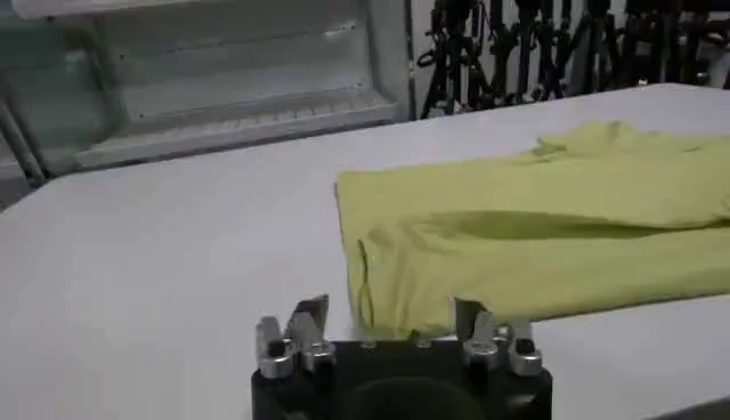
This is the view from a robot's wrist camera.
what's the gap in depth from the T-shirt at pixel 535,247 to the spot at 163,182
=> 24.7 centimetres
what's the gap in depth from the spot at 80,229 to the spot at 325,71
=> 95.3 centimetres
what's the gap in depth from the spot at 552,122 to the spot at 97,143
=> 50.2 centimetres
